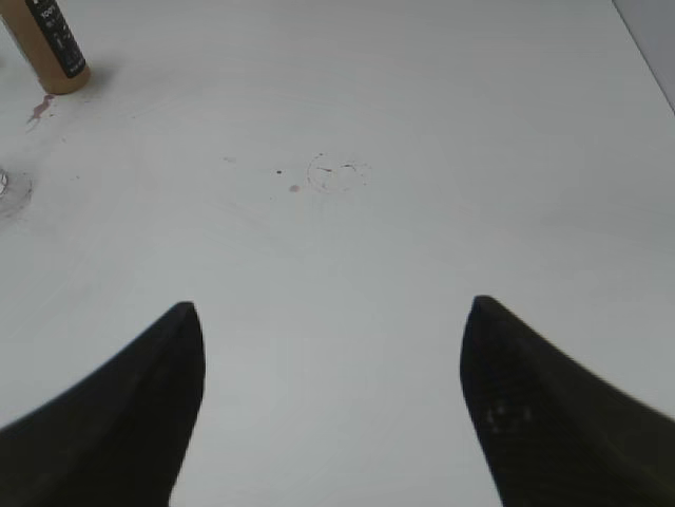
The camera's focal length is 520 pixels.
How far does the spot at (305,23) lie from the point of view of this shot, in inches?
approximately 22.8in

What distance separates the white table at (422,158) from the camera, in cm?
approximately 45.3cm

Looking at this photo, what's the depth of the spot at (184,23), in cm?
approximately 58.9cm

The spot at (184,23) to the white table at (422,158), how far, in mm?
approximately 331mm

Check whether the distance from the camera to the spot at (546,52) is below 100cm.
yes

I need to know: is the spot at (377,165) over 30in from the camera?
no

